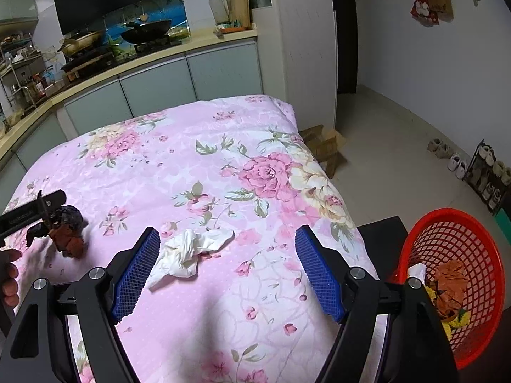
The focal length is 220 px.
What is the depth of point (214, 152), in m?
0.314
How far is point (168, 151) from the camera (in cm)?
34.2
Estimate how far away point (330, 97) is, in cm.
100.3
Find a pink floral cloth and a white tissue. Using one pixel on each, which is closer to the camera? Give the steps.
Pink floral cloth: at (244, 329), depth ≈ 13.4 cm
White tissue: at (177, 260), depth ≈ 17.2 cm
Depths: 13.4 < 17.2
Closer to the camera: pink floral cloth
